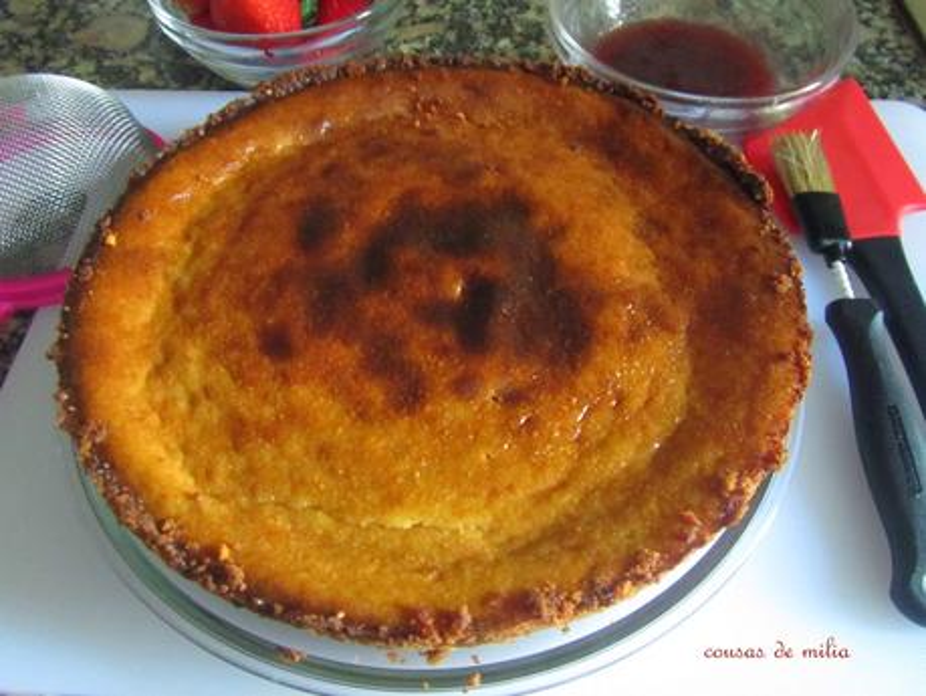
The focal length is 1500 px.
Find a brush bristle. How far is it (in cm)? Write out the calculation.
Position in the image: (801, 164)
Endpoints: (783, 136), (822, 192)
Size in the image = √((822 − 783)² + (192 − 136)²) = 68 px
Real size ≈ 2.7 cm
Distance from the camera = focal length × real size ÷ size in the image = 1500 × 2.7 ÷ 68 = 59.6 cm
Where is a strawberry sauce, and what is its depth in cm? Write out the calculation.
Position in the image: (686, 59)
Endpoints: (600, 41), (773, 75)
Size in the image = √((773 − 600)² + (75 − 41)²) = 176 px
Real size ≈ 7.6 cm
Distance from the camera = focal length × real size ÷ size in the image = 1500 × 7.6 ÷ 176 = 64.8 cm
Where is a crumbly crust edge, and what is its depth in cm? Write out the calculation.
Position in the image: (414, 620)
Endpoints: (87, 469), (807, 360)
Size in the image = √((807 − 87)² + (469 − 360)²) = 728 px
Real size ≈ 22.1 cm
Distance from the camera = focal length × real size ÷ size in the image = 1500 × 22.1 ÷ 728 = 45.5 cm
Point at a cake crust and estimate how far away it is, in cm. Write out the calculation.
Position in the image: (442, 380)
Endpoints: (61, 392), (805, 331)
Size in the image = √((805 − 61)² + (392 − 331)²) = 746 px
Real size ≈ 24.7 cm
Distance from the camera = focal length × real size ÷ size in the image = 1500 × 24.7 ÷ 746 = 49.7 cm
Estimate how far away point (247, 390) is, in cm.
49.3
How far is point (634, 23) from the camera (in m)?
0.67
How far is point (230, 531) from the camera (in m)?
0.47
